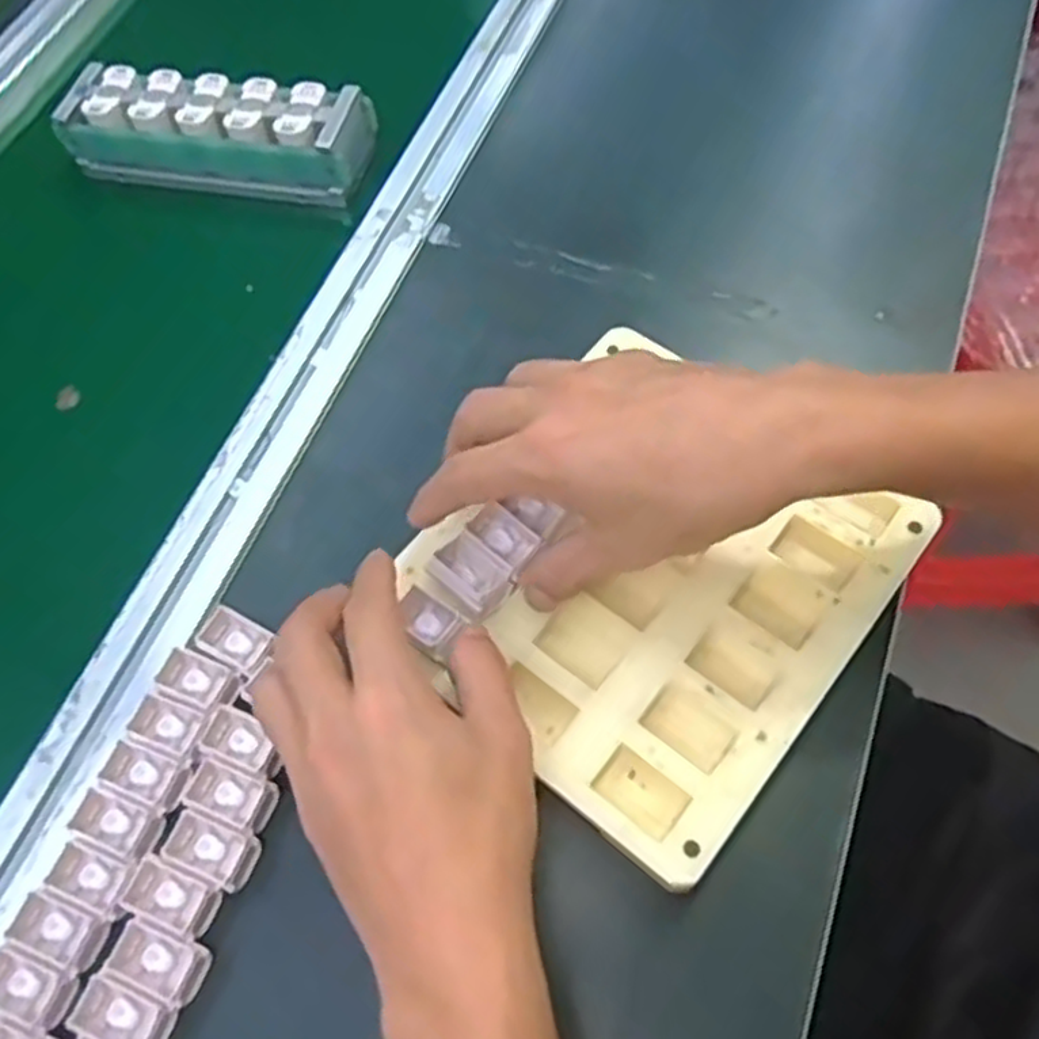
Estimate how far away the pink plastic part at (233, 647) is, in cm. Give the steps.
Endpoints: (205, 622), (265, 660)
True size ≈ 3.2 cm
Apparent size = √((265 − 205)² + (660 − 622)²) = 71 px
Focal length ≈ 880 px
Depth = focal length × true size / apparent size = 880 × 3.2 / 71 = 39.7 cm
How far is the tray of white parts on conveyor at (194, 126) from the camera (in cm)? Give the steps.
Endpoints: (50, 118), (373, 151)
True size ≈ 20.6 cm
Apparent size = √((373 − 50)² + (151 − 118)²) = 325 px
Depth = focal length × true size / apparent size = 880 × 20.6 / 325 = 55.8 cm
